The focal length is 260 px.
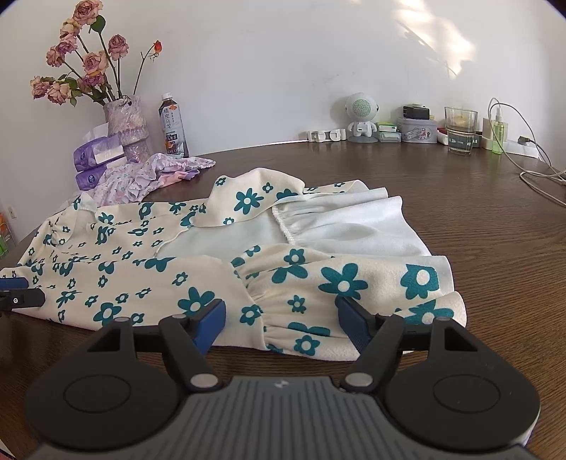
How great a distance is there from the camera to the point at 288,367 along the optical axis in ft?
0.45

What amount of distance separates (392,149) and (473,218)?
34.5cm

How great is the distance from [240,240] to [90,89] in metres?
0.74

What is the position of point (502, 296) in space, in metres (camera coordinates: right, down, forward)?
(0.168, 0.043, 0.147)

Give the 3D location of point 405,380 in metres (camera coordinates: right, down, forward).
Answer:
(0.029, 0.033, 0.052)

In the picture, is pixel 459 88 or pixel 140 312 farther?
pixel 459 88

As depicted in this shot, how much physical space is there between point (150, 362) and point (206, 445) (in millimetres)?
126

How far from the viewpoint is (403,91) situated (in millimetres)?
596

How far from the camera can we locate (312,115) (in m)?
0.67

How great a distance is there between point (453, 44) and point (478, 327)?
798 mm

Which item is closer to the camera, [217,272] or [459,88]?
[217,272]

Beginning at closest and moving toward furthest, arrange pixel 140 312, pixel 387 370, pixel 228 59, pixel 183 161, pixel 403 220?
pixel 387 370 → pixel 140 312 → pixel 403 220 → pixel 183 161 → pixel 228 59

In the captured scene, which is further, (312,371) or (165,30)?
(165,30)

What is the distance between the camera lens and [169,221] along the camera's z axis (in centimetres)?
31.1

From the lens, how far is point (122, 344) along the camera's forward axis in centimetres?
6.5

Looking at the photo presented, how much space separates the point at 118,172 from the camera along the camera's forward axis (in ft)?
1.57

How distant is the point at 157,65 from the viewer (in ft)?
1.98

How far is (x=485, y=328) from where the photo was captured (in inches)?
5.11

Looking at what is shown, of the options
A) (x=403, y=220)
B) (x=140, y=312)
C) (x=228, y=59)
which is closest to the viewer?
(x=140, y=312)

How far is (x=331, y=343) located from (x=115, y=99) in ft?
2.70

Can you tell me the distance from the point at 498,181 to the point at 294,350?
1.461 feet

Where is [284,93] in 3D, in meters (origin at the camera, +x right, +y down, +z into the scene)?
(0.003, -0.399, 0.642)

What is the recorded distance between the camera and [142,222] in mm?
325
